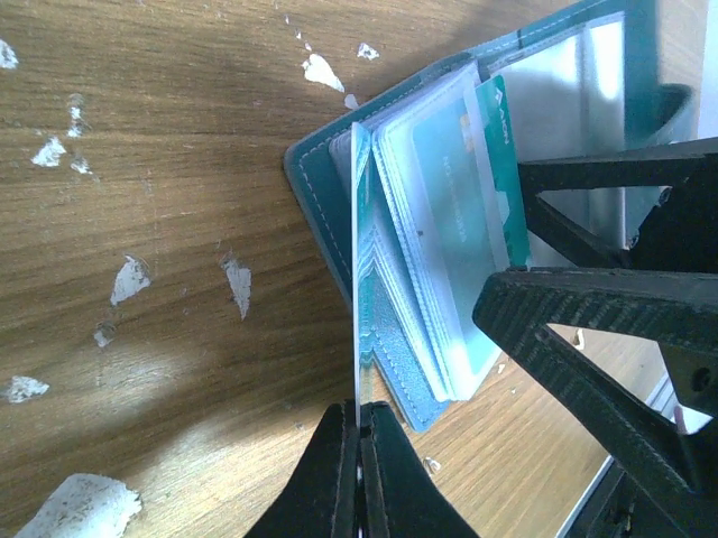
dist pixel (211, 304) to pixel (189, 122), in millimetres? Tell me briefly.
Somewhere around 39 mm.
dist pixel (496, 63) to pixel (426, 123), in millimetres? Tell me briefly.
Somewhere around 51 mm.
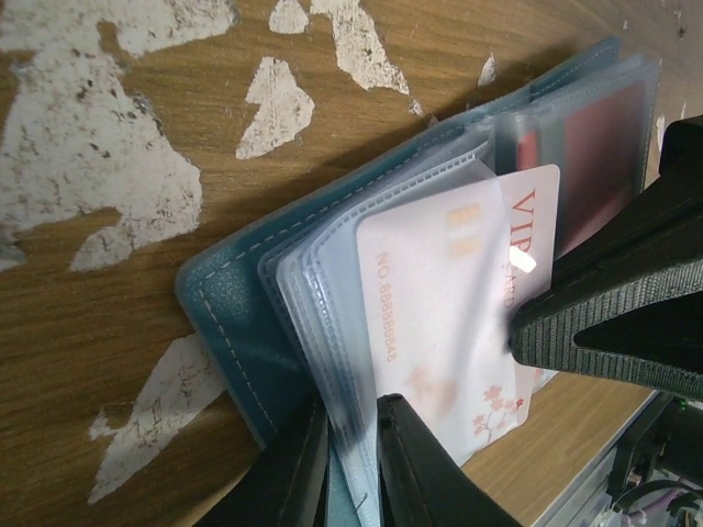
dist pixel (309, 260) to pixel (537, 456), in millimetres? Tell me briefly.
Somewhere around 195 mm.
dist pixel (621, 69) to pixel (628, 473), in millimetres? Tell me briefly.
Somewhere around 335 mm.
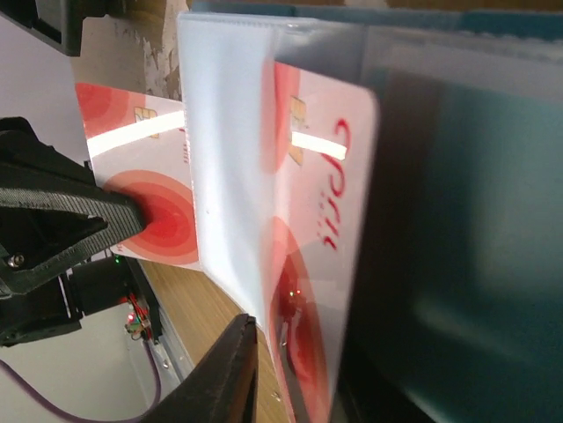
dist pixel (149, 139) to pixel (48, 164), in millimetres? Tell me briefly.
Somewhere around 59 mm.
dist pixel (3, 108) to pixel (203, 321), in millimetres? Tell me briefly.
Somewhere around 546 mm.
